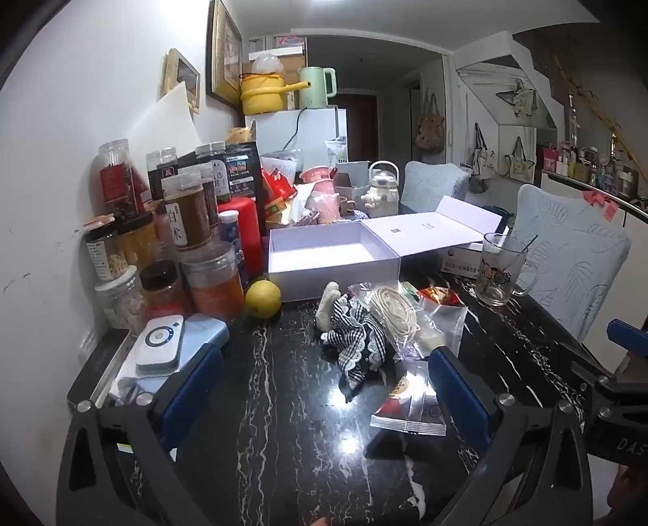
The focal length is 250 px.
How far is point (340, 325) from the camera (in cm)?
28.6
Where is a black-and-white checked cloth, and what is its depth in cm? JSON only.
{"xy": [356, 340], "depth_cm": 26.0}
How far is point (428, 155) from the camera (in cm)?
227.7
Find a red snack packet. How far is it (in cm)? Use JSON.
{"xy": [439, 294], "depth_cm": 34.9}
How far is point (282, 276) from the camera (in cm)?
38.6
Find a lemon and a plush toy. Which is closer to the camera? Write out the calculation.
Lemon: at (263, 298), depth ≈ 34.5 cm
Plush toy: at (329, 304), depth ≈ 31.3 cm
Compare the depths: 31.3 < 34.5
Closer: plush toy
